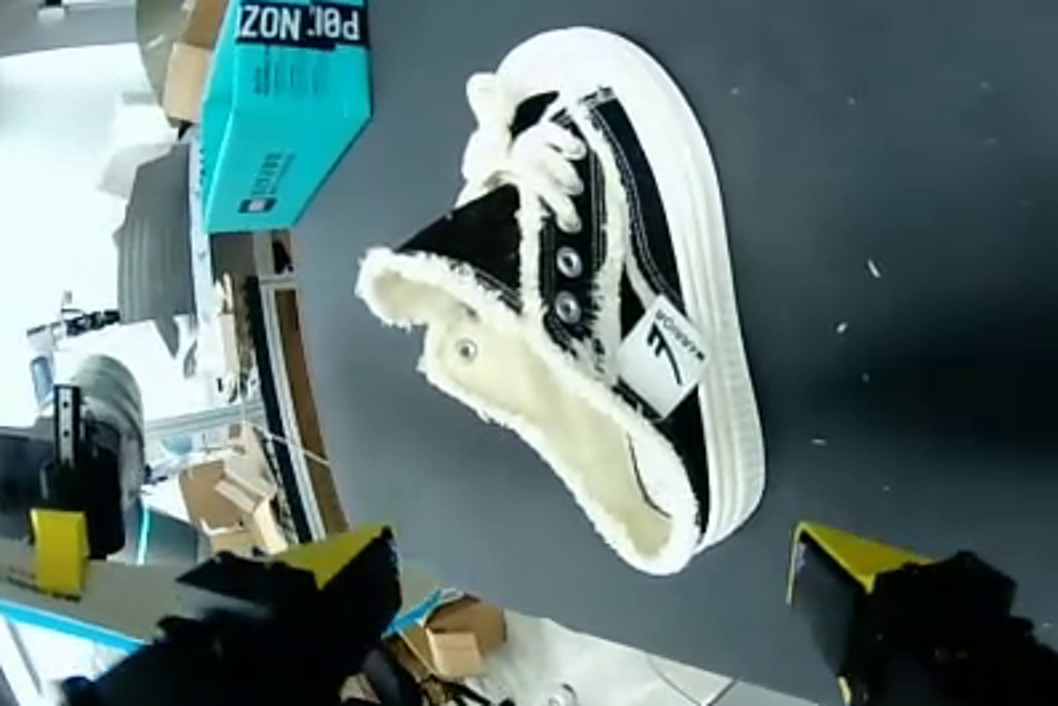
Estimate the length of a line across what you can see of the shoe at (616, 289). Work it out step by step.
Real span ≈ 14.4 cm
Endpoints: (496, 422), (715, 182)
Span in pixels = sqrt((715 - 496)^2 + (422 - 182)^2) = 325 px
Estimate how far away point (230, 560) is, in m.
0.068
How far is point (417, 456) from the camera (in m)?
0.506
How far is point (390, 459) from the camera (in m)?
0.560
